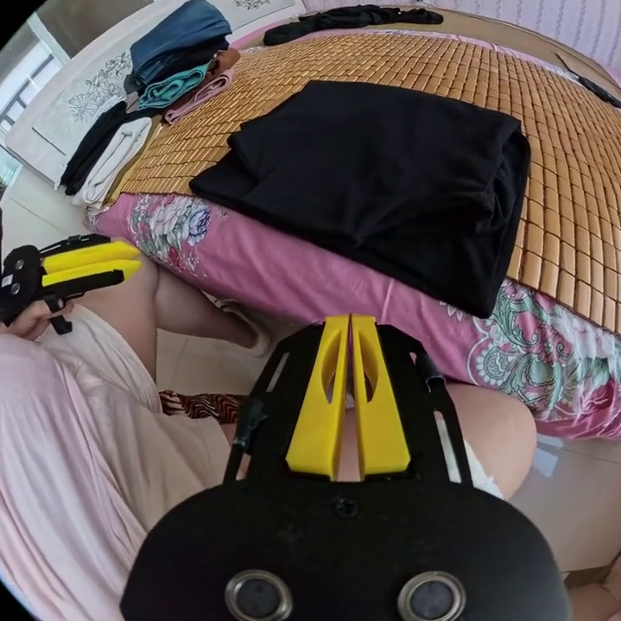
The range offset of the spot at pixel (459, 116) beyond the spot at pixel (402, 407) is 5 inches.
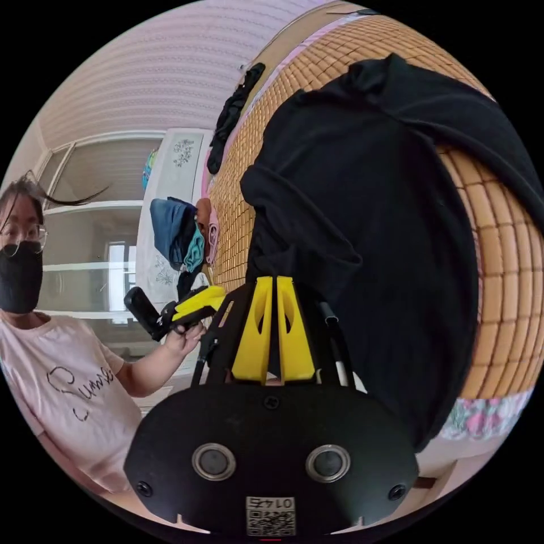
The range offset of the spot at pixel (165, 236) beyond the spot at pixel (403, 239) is 17 inches.
